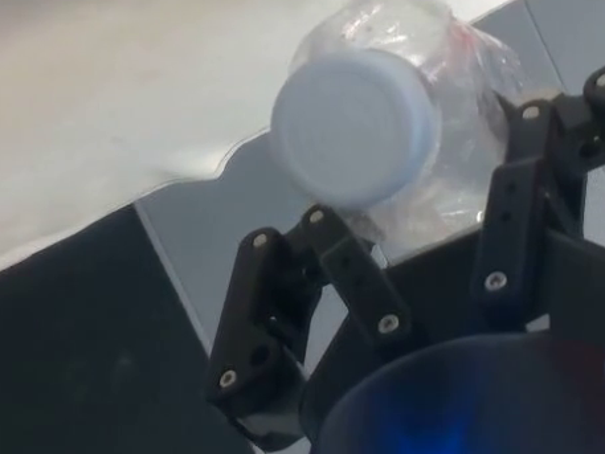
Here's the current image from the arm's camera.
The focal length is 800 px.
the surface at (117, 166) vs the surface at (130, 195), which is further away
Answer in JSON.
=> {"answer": "surface at (130, 195)"}
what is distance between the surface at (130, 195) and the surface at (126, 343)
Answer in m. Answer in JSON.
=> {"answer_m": 0.61}
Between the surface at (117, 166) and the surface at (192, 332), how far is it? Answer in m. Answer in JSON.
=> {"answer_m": 0.96}
